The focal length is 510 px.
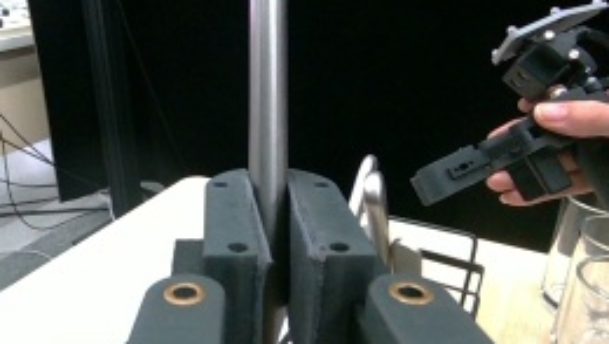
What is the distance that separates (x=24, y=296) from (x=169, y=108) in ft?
3.754

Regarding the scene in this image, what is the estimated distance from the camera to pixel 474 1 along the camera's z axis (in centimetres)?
107.9

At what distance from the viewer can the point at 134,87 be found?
157.6 centimetres

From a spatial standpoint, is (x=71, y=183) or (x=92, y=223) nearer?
(x=71, y=183)

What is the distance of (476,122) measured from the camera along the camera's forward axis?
3.807 feet

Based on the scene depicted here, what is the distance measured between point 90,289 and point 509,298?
0.403 meters

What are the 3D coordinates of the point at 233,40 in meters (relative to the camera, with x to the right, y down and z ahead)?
(-0.198, -0.356, 1.372)

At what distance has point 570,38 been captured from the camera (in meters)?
0.361

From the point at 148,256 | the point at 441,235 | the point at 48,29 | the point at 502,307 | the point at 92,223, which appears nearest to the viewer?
the point at 502,307

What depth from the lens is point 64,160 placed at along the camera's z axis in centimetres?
159.3

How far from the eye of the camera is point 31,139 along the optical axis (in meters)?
1.717

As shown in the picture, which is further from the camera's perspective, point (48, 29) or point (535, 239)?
point (48, 29)

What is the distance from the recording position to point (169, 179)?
1671mm

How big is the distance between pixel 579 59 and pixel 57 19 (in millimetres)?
1426

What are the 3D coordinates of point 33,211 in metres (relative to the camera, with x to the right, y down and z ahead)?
(-1.107, 0.163, 1.935)

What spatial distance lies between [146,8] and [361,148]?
75.5 centimetres

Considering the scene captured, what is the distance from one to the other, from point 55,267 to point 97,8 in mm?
1130

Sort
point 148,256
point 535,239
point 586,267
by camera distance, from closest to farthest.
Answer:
point 586,267 → point 148,256 → point 535,239

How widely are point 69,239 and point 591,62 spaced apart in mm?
1758

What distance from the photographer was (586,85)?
360mm

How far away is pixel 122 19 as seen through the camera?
1.480 meters

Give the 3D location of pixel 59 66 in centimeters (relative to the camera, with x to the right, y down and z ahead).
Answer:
(-74.7, -32.4, 146.0)

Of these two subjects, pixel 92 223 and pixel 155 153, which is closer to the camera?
pixel 155 153
